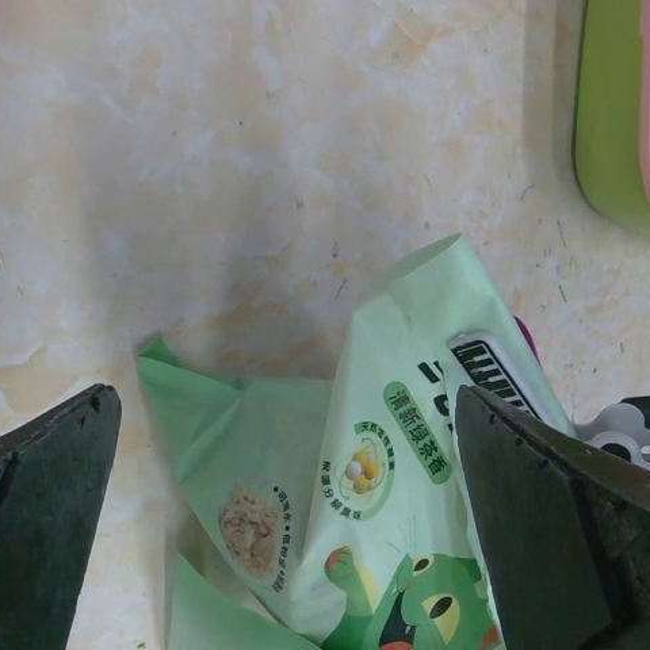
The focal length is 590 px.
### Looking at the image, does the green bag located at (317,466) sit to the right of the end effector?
yes

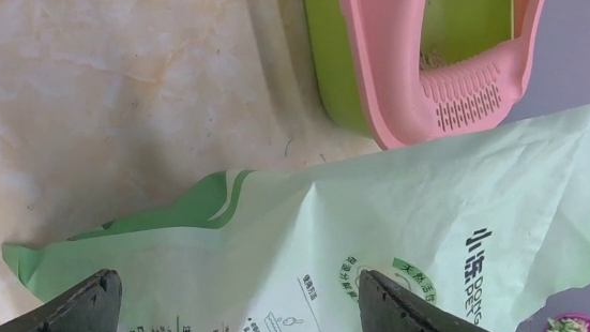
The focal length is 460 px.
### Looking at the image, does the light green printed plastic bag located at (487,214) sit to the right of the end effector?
yes

